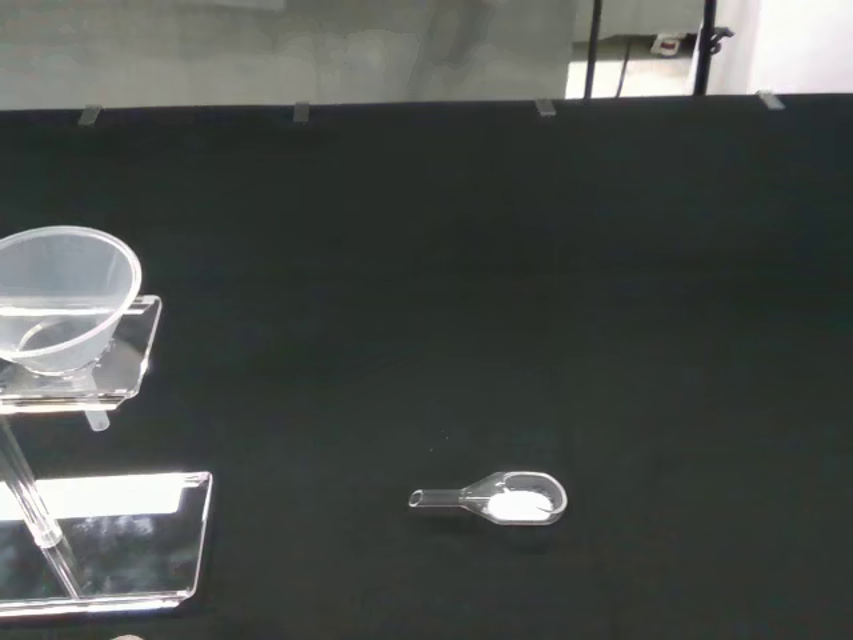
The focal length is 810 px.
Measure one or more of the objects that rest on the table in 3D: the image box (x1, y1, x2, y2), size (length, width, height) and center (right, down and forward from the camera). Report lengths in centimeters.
1. clear glass flask: [409, 471, 568, 525], [10.5, 3.0, 1.8], [4.3, 12.4, 55.8] cm

